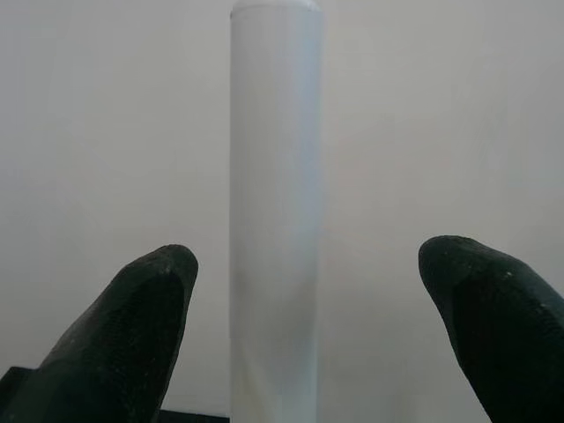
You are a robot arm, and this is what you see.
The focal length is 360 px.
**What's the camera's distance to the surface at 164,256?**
3.2 in or so.

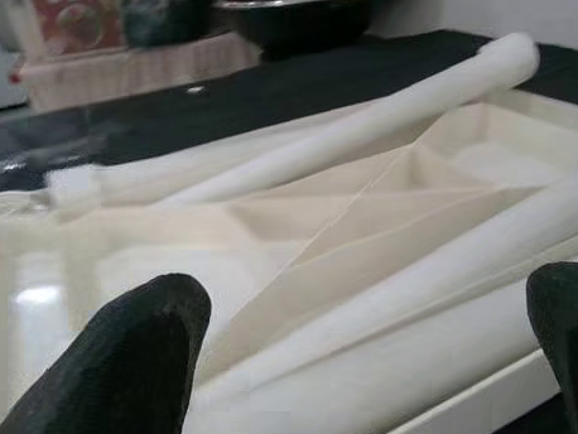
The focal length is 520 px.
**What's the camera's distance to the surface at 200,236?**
13.0 in or so.

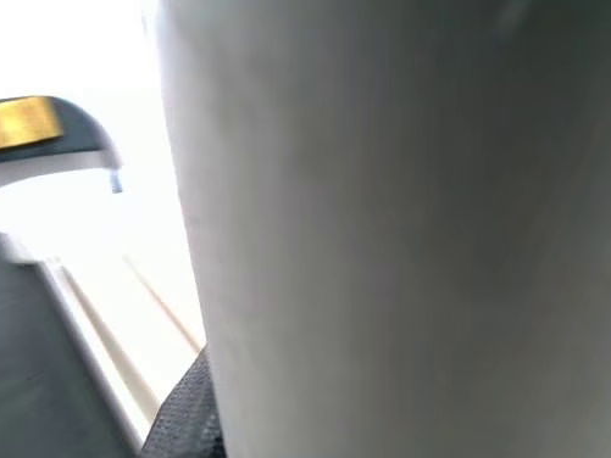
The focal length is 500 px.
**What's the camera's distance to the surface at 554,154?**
1.7 in or so.

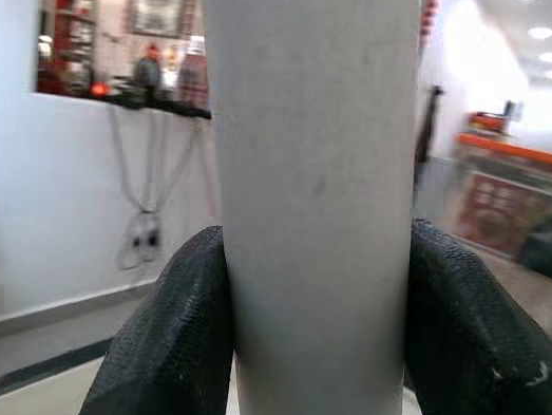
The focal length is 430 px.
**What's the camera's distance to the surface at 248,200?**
2.8 in or so.

